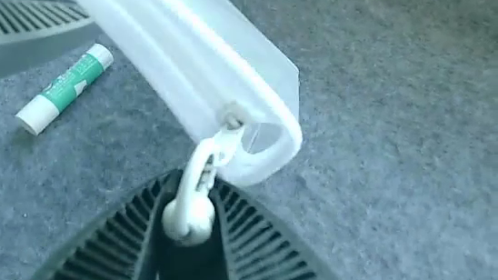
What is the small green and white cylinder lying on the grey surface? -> A glue stick
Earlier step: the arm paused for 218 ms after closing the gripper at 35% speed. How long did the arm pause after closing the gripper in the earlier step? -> 218 ms
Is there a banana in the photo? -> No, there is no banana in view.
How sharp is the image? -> Somewhat soft and blurry
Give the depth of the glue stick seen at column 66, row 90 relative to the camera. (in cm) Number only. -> 29.4
